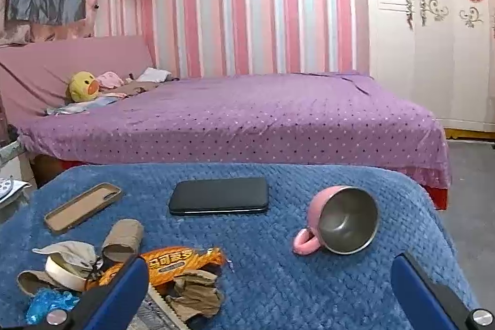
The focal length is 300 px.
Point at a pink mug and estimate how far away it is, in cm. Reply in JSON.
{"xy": [343, 214], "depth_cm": 35.6}
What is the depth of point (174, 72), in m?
2.991
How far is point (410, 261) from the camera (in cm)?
9.7
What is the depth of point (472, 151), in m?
2.007
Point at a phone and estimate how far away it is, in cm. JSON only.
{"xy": [204, 197], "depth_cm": 45.0}
